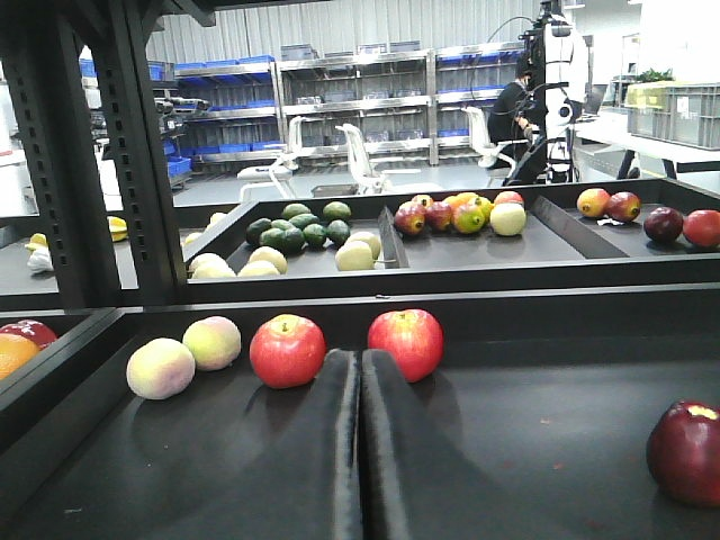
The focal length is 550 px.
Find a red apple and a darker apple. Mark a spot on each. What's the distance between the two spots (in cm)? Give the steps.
Red apple: at (411, 334), depth ≈ 69.4 cm
Darker apple: at (701, 230), depth ≈ 109.9 cm
Offset in the image plane ≈ 62.7 cm
Depth offset = 109.9 − 69.4 = 40.5 cm
Straight-line distance = √(offset in the image plane² + depth offset²) = √(62.7² + 40.5²) = 74.6 cm
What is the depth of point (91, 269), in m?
0.902
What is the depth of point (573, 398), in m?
0.658
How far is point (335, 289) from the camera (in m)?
0.927
